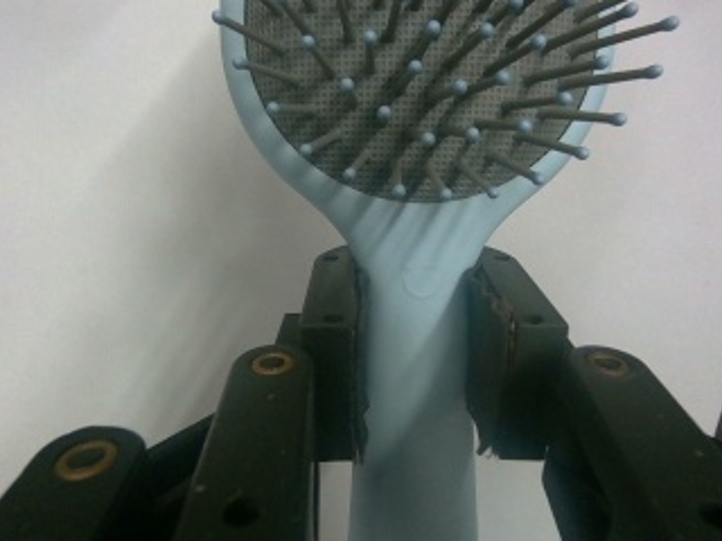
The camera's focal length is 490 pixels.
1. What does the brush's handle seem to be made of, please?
The handle seems to be made of smooth plastic.
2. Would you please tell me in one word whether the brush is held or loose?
Held
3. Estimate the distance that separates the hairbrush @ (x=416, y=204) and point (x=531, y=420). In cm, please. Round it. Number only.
4
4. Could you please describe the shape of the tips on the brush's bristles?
The bristle tips are small and round, like little balls.
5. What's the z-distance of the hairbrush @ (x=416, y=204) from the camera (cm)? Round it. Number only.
9
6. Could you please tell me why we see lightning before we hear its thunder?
We see lightning first because light travels much faster than sound.
